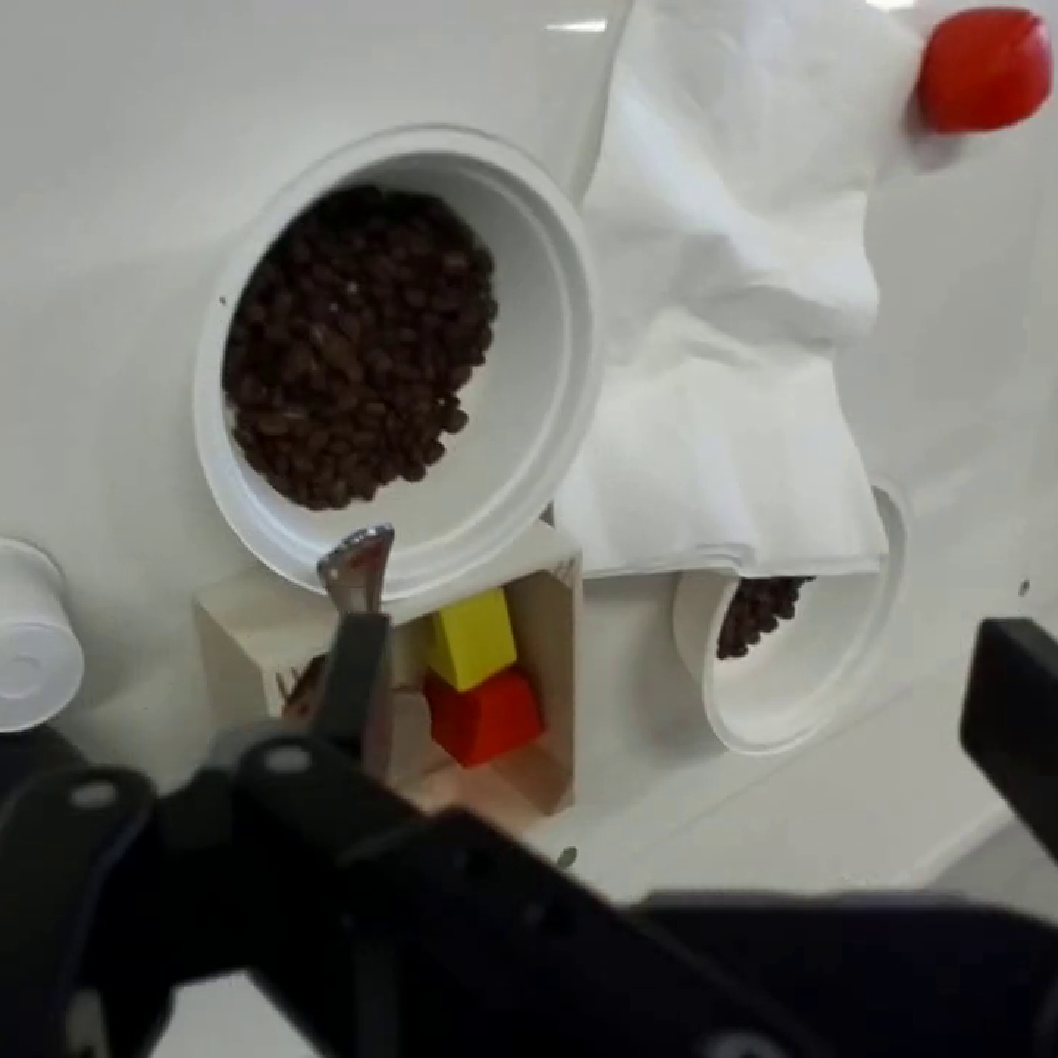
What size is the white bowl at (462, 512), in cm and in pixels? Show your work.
Real size ≈ 15.0 cm
Edges: (396, 131), (396, 597)
Apparent size = 597 − 131 = 466 px
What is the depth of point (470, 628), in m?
0.418
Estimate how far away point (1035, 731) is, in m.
0.142
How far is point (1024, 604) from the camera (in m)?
0.777
